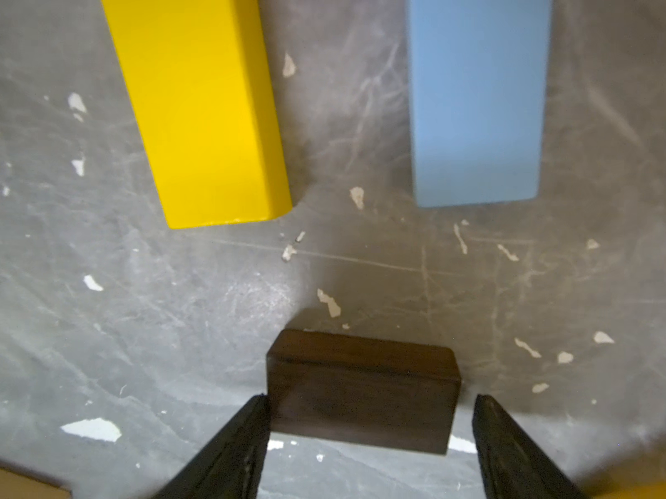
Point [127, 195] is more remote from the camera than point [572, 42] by 0.035 metres.
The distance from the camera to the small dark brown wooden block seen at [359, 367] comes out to 0.085 metres.
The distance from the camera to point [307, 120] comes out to 0.081 metres.
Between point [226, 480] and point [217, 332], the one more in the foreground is point [226, 480].
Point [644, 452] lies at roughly 0.090 metres from the camera.
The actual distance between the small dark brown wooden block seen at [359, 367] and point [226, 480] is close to 0.042 metres.
